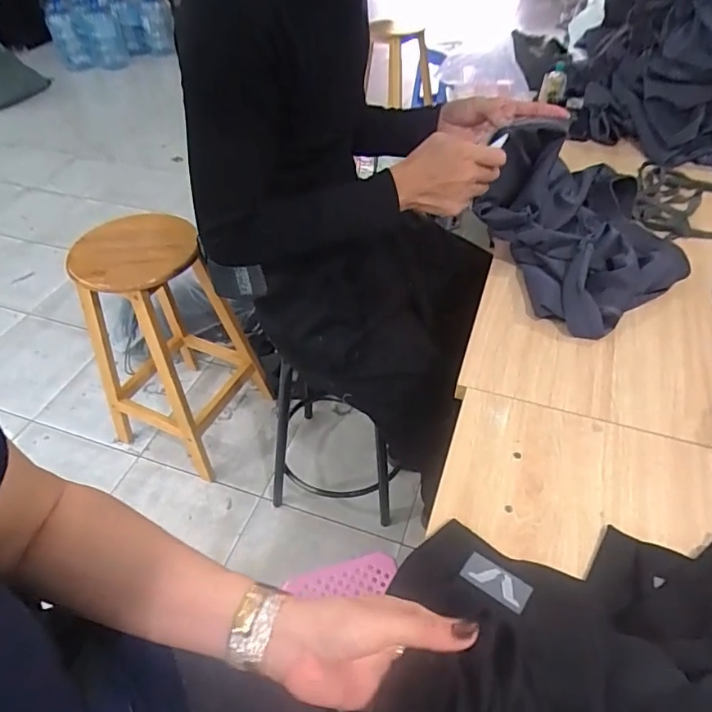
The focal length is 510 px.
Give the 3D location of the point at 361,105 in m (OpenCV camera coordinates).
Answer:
(0.010, -0.453, 0.919)

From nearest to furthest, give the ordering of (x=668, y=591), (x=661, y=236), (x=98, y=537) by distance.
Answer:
(x=98, y=537), (x=668, y=591), (x=661, y=236)

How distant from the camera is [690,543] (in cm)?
48.2

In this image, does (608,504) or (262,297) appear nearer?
(608,504)

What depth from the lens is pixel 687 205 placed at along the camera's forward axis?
87.2 centimetres

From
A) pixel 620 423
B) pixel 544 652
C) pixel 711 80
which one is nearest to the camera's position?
pixel 544 652

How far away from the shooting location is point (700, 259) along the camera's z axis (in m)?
0.782

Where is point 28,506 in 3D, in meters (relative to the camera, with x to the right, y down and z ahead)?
(-0.209, 0.096, 0.325)

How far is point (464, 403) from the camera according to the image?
0.613m

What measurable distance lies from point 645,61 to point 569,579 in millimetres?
1070

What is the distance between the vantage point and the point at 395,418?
907 mm

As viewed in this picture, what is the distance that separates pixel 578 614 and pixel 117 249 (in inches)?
41.82

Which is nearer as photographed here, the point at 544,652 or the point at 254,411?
the point at 544,652

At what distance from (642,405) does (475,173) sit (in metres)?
0.356

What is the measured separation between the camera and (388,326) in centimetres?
86.3

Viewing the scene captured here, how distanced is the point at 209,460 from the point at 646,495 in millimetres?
1140

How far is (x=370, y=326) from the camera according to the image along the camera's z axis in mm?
846

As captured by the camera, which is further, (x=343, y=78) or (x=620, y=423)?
(x=343, y=78)

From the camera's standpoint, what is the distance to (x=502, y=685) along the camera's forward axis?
34.9 centimetres

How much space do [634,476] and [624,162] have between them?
712 millimetres

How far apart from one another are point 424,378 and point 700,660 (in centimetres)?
48.2

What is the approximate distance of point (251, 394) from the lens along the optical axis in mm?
1583

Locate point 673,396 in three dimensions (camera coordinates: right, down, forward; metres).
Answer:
(0.378, 0.048, 0.606)
